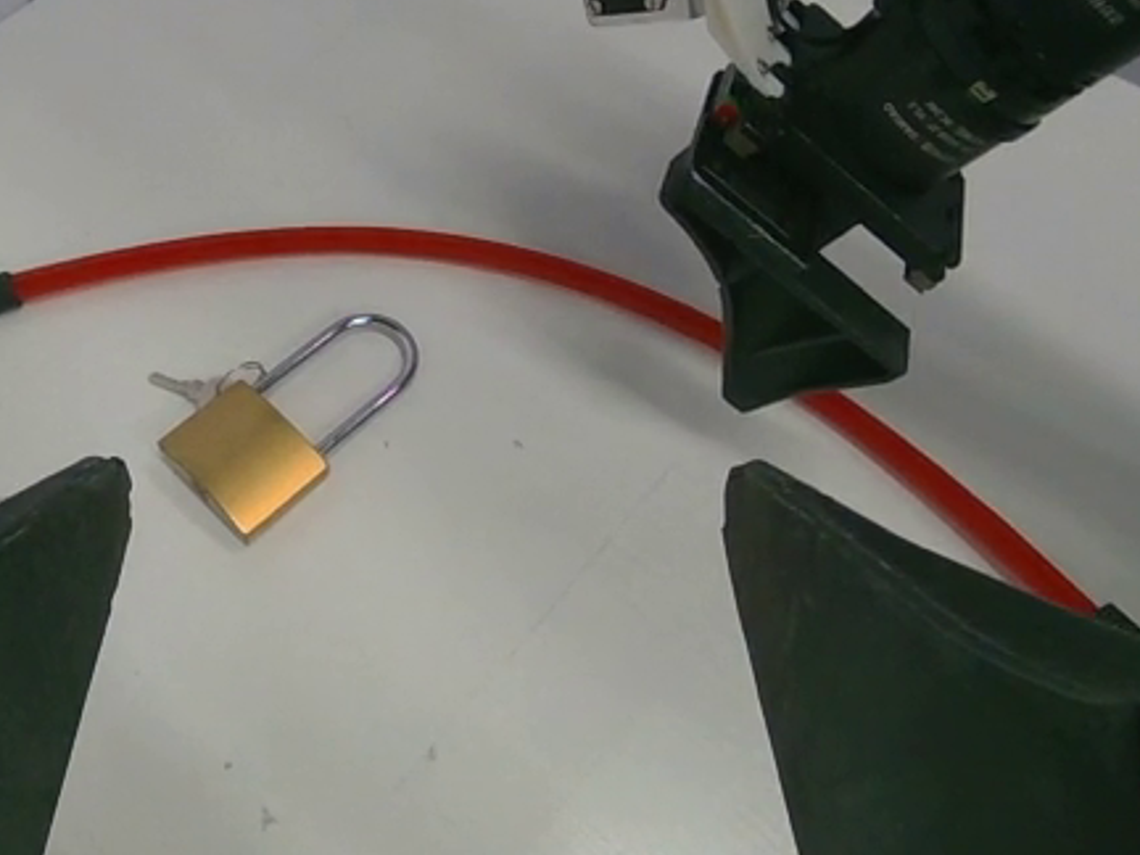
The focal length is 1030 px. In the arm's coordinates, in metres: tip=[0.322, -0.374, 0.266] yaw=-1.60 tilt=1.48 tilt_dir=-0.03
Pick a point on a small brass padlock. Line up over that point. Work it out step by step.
Small brass padlock: at (249, 463)
Going straight down, the gripper lands at: (453, 811)
Offset right in the image ≈ -0.081 m
Offset up in the image ≈ 0.129 m
Image right, in the arm's axes = (cos(yaw), sin(yaw)) = (cos(-1.60), sin(-1.60)) = (-0.029, -1.000)
Image up, in the arm's axes = (-sin(yaw), cos(yaw)) = (1.000, -0.029)
Move = offset right · image right + offset up · image up = -0.081 · (-0.029, -1.000) + 0.129 · (1.000, -0.029) = (0.131, 0.077) m
Target = tip + move = (0.322, -0.374) + (0.131, 0.077) = (0.453, -0.297) m
Distance to move = √(0.131² + 0.077²) = 0.152 m
Lined up before the move (within 0.02 m)? 0.152 ≥ 0.02, so no
